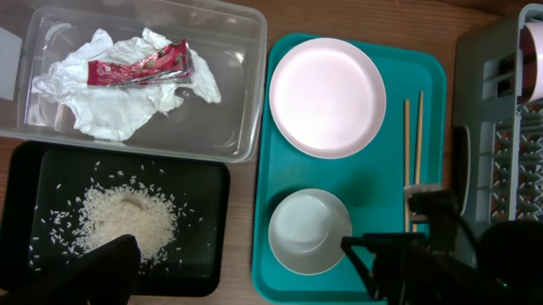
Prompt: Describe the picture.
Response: A top-down view of a wooden table with a clear bin holding crumpled white material and a red wrapper, a black tray of white rice-like grains, a teal tray with a plate, a bowl and chopsticks, a grey rack at the right, and dark gripper parts at the bottom.

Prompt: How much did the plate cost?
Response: I can't tell the plate's price from the photo.

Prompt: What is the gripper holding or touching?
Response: The dark gripper at the lower right seems to be at the rim of the white bowl, but it's not clear whether it is gripping it.

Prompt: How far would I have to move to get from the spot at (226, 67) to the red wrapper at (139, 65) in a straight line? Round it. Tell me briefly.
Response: I get 12 cm.

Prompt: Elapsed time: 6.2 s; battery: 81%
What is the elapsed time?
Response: The elapsed time is 6.2 s.

